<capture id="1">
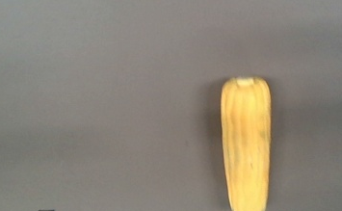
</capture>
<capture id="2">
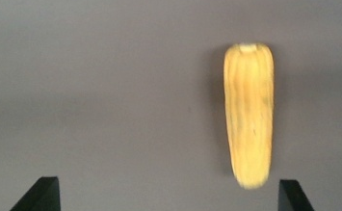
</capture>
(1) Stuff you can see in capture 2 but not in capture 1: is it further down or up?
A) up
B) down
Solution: B
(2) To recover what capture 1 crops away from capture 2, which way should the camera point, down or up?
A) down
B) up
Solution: A
